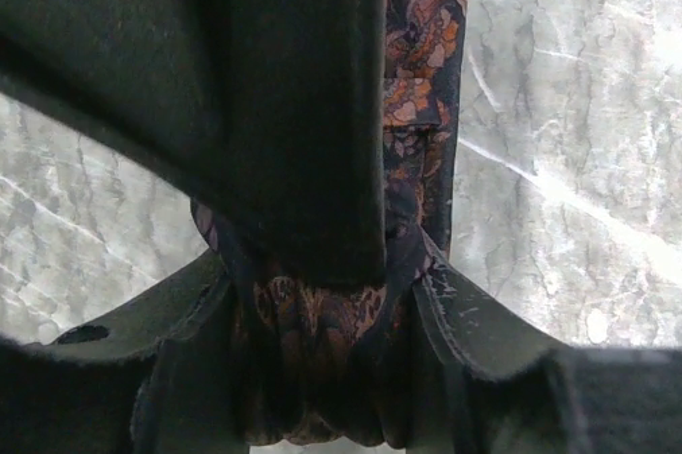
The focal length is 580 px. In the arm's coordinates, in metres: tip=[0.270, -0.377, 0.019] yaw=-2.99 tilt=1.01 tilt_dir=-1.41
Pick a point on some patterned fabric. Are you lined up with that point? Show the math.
Patterned fabric: at (320, 338)
Where the gripper would land if lowered vertically: (337, 229)
Error right in the picture ≈ 0.000 m
Error up in the picture ≈ -0.020 m
Picture right, in the arm's axes = (cos(yaw), sin(yaw)) = (cos(-2.99), sin(-2.99)) = (-0.989, -0.151)
Picture up, in the arm's axes = (-sin(yaw), cos(yaw)) = (0.151, -0.989)
Move = error right × picture right + error up × picture up = 0.000 × (-0.989, -0.151) + (-0.020) × (0.151, -0.989) = (-0.003, 0.020) m
New position = tip + move = (0.270, -0.377) + (-0.003, 0.020) = (0.267, -0.357) m
Distance to move = √((-0.003)² + 0.020²) = 0.02022 m
Lined up (within 0.02 m)? 0.02022 ≥ 0.02, so no
